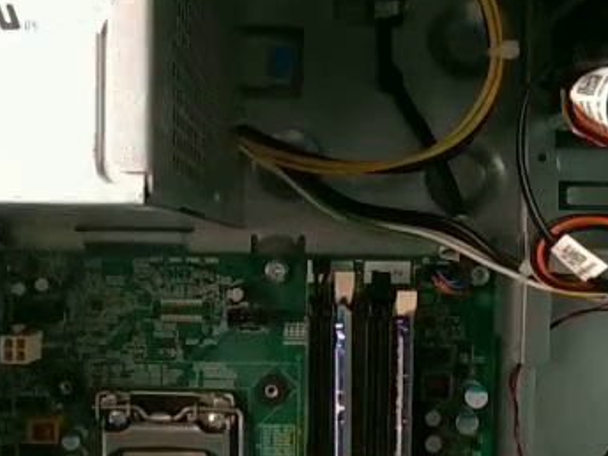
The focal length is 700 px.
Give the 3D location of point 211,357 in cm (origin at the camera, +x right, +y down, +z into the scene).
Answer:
(-3.3, 4.7, 25.0)

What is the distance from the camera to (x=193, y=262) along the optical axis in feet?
0.829

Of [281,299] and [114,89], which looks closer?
[114,89]

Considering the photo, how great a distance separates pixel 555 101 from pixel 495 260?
5.8cm

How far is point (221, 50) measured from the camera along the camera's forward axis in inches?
8.06

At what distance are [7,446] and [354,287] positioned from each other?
5.46 inches

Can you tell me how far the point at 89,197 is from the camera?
0.111 meters

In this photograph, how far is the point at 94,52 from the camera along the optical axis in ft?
0.366

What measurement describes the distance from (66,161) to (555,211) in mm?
194

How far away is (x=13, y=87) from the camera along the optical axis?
0.111 metres

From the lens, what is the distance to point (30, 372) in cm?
25.0

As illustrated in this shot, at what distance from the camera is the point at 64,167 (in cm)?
11.1

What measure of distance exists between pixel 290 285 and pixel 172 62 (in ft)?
0.444

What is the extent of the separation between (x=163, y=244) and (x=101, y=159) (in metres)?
0.145

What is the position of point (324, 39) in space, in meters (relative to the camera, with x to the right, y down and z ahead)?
(0.007, -0.069, 0.265)

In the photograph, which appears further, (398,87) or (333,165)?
(398,87)

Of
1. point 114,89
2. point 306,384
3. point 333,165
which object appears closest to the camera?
point 114,89

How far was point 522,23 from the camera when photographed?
0.850ft

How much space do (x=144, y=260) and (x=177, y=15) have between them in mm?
135

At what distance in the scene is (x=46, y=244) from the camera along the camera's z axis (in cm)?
25.5

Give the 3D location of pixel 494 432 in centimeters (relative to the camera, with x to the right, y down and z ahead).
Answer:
(7.1, 7.6, 25.6)

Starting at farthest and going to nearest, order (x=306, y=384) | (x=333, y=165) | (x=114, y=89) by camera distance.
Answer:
(x=306, y=384) → (x=333, y=165) → (x=114, y=89)
